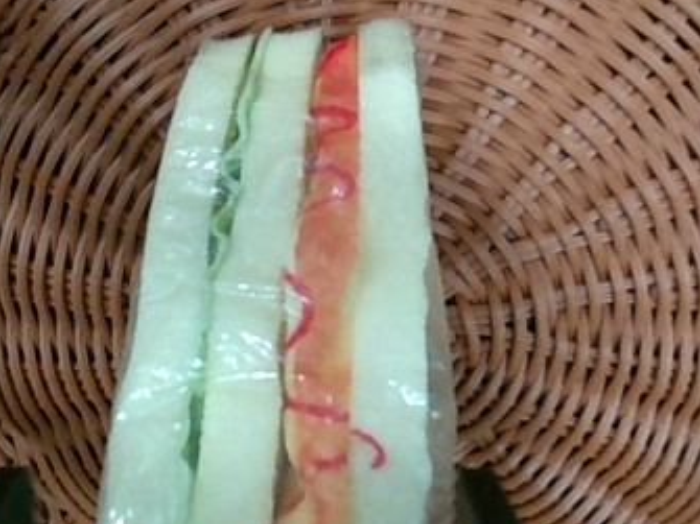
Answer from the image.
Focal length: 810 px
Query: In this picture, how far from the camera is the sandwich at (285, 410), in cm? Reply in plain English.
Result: The depth is 13 centimetres.
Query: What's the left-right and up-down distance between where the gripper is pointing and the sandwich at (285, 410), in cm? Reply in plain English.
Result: 1 centimetre right and 3 centimetres up, roughly.
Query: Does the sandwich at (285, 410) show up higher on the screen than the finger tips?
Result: Yes.
